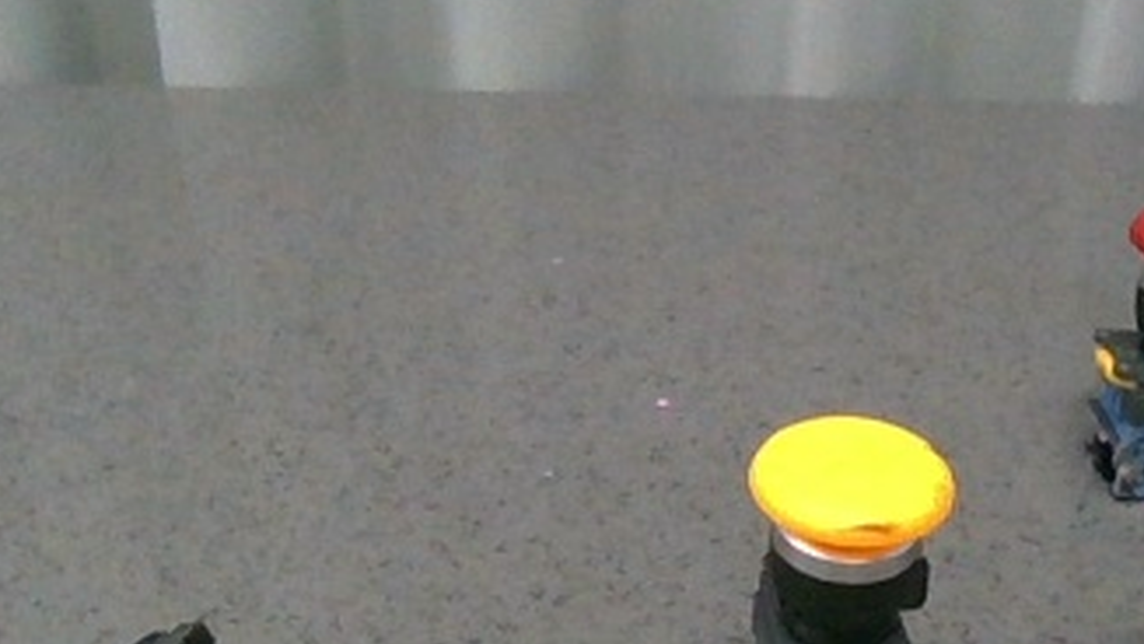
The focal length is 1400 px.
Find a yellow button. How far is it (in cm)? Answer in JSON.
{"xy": [851, 484], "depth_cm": 26.1}
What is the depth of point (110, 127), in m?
0.646
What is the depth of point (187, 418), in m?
0.421
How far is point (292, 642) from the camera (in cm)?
33.4
